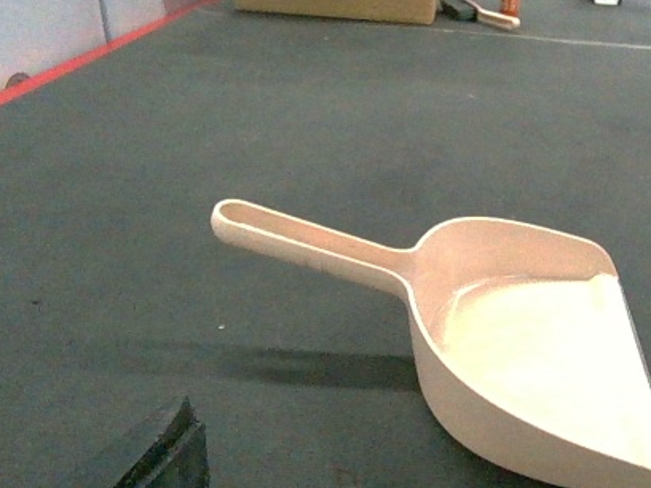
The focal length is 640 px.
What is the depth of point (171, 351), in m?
0.42
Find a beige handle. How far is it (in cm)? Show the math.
Location: (249, 225)
Opposite edges: (213, 215), (401, 272)
Apparent size = sqrt((401 - 213)^2 + (272 - 215)^2) = 196 px
Physical size ≈ 11.9 cm
Depth = focal length * physical size / apparent size = 640 * 11.9 / 196 = 38.9 cm
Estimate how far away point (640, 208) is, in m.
0.67
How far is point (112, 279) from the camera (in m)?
0.49
